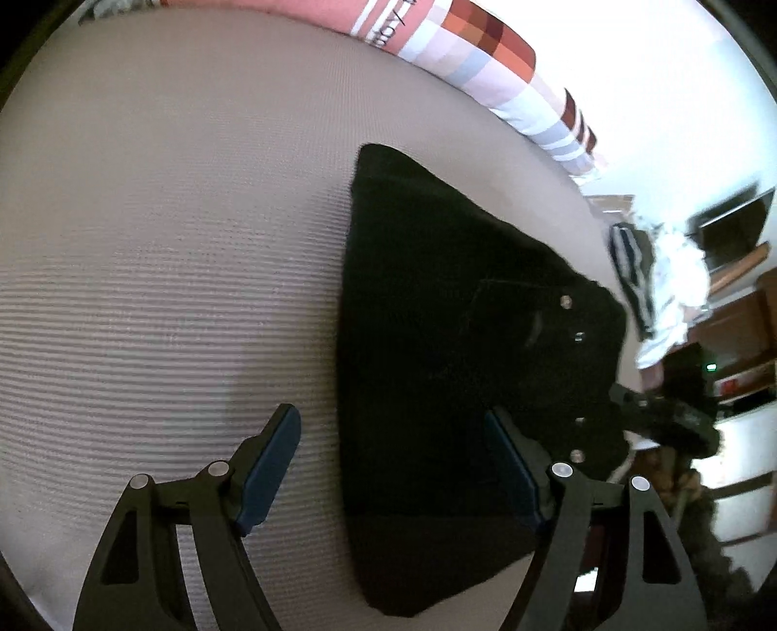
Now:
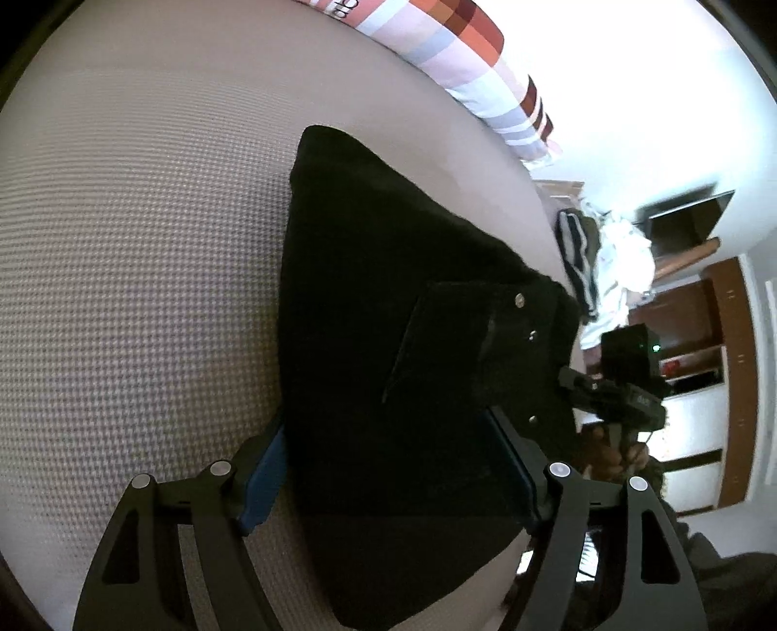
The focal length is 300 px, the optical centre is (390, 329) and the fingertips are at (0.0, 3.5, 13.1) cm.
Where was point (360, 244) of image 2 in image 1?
[415, 242]
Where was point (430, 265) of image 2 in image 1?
[480, 262]
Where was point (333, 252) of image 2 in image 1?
[390, 248]
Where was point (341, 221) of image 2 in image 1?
[397, 222]
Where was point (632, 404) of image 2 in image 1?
[680, 422]
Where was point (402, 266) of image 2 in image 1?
[454, 262]
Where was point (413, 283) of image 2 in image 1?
[465, 277]
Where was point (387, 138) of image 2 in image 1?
[439, 158]
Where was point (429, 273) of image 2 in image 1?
[479, 269]
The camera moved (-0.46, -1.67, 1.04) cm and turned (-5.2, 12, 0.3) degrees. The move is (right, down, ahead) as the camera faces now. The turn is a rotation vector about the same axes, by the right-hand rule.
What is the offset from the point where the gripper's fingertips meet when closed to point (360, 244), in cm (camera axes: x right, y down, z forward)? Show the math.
Same point in image 1: (415, 242)
Lens distortion: small
With the camera's turn undone = (415, 242) rotated by (5.2, -12, -0.3) degrees = (351, 211)
Disparity in y = 211 - 244 = -33 px
Pixels from centre = 211 - 329 = -118 px
Depth = (focal length * move down - pixels from centre * move ahead) / disparity = (300 * (-1.67) - (-118) * 1.04) / (-33) = (-501 - (-122.72)) / (-33) = -378.28 / (-33) = 11.5 cm
Right of the camera ~ -1.2 cm
Down from the camera ~ -3.4 cm
From the fingertips = (right, down, depth) - fingertips = (-1.2, -3.4, 11.5) - (0.0, 3.5, 13.1) = (-1.2, -6.9, -1.6) cm
Between the fingers? no
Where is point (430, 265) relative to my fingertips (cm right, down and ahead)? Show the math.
Same point in image 1: (480, 262)
Lens distortion: too large to triangulate
Depth by eye ~ 13.5 cm
Right of the camera = (x - centre x) * depth / focal length = (430 - 390) * 13.5 / 300 = 1.8 cm
Down from the camera = (y - centre y) * depth / focal length = (265 - 329) * 13.5 / 300 = -2.9 cm
From the fingertips = (right, down, depth) - fingertips = (1.8, -2.9, 13.5) - (0.0, 3.5, 13.1) = (1.8, -6.4, 0.4) cm
Between the fingers? no
